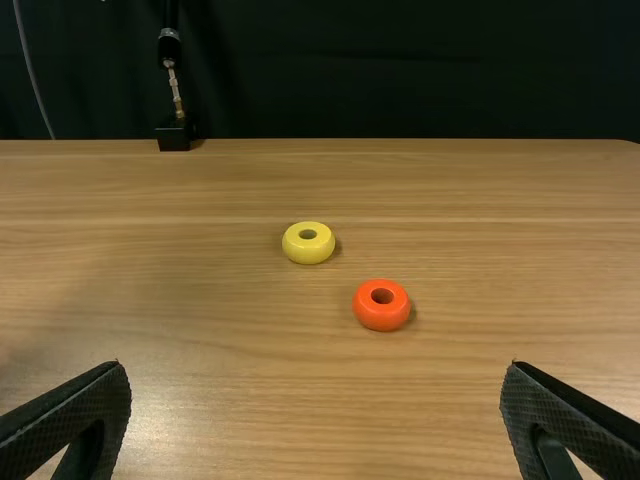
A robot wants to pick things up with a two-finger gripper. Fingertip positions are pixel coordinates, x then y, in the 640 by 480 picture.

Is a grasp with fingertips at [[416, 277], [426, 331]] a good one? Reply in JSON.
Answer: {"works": false, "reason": "misses"}

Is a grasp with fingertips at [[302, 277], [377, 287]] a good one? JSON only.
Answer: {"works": false, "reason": "finger_hits_object"}

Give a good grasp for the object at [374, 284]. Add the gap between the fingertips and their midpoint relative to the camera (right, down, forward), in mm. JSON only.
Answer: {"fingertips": [[339, 305], [422, 318]], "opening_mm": 63, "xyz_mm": [52, 54, 301]}

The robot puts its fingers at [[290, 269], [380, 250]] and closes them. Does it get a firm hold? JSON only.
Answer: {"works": false, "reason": "slips"}

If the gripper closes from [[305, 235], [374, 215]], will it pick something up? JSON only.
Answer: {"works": false, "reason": "finger_hits_object"}

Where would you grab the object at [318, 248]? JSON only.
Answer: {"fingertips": [[271, 250], [344, 248]]}

